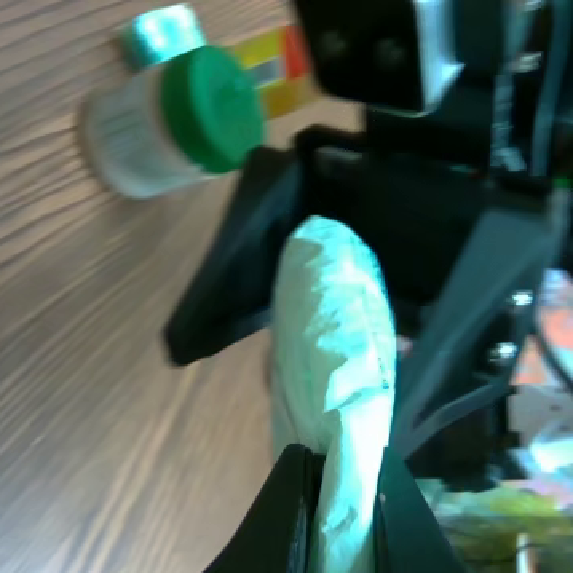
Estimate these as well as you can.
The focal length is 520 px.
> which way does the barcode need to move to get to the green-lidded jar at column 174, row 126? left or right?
left
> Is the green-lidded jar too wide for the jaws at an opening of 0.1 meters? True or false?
false
